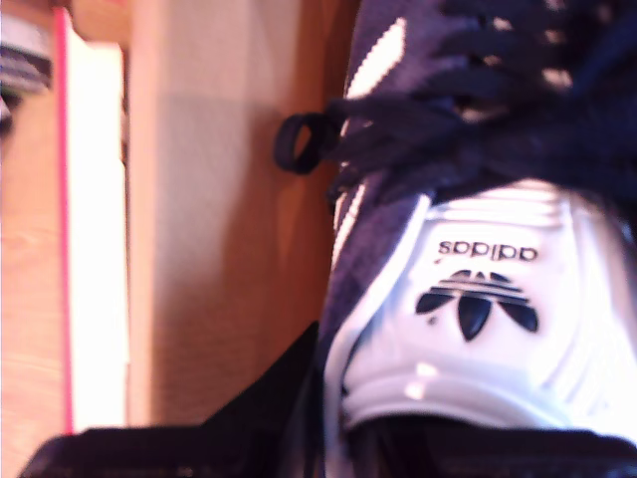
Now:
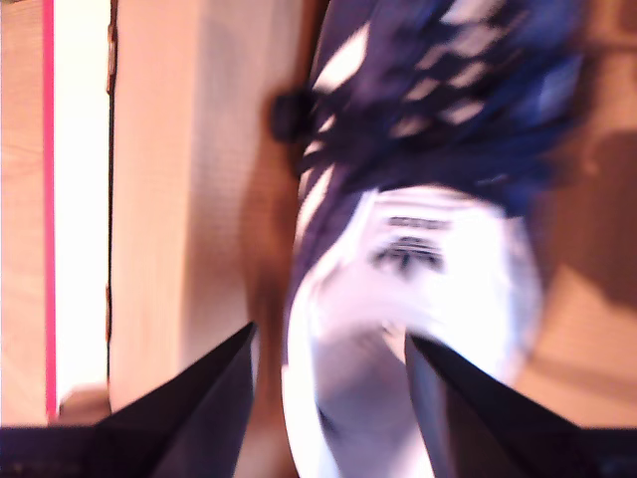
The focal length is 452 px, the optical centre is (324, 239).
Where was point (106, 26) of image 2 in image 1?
[118, 96]
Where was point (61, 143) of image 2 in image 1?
[76, 219]
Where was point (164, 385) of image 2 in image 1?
on the gripper
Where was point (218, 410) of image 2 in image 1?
on the gripper
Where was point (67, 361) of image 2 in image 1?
hidden
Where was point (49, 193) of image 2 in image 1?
[65, 272]
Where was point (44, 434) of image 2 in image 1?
on the gripper
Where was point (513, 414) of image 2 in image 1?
on the gripper
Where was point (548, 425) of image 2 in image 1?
on the gripper
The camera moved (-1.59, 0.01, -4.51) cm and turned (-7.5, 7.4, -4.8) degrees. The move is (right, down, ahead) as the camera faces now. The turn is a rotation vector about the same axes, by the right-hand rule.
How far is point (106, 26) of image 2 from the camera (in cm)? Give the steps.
Match in image 1: (118, 96)
Lens distortion: small
Corrected for the turn = (118, 96) rotated by (7.5, -7.4, 4.8) degrees = (45, -8)
Disparity in x = 45 - 106 = -61 px
Pixels from centre = 45 - 324 = -279 px
Depth = (focal length * move right - pixels from centre * move ahead) / disparity = (452 * (-1.59) - (-279) * (-4.51)) / (-61) = (-718.68 - 1258.29) / (-61) = -1976.97 / (-61) = 32.4 cm
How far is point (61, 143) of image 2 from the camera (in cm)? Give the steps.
Match in image 1: (76, 219)
Lens distortion: small
Corrected for the turn = (76, 219) rotated by (7.5, -7.4, 4.8) degrees = (-6, 129)
Disparity in x = -6 - 61 = -67 px
Pixels from centre = -6 - 324 = -330 px
Depth = (focal length * move right - pixels from centre * move ahead) / disparity = (452 * (-1.59) - (-330) * (-4.51)) / (-67) = (-718.68 - 1488.3) / (-67) = -2206.98 / (-67) = 32.9 cm
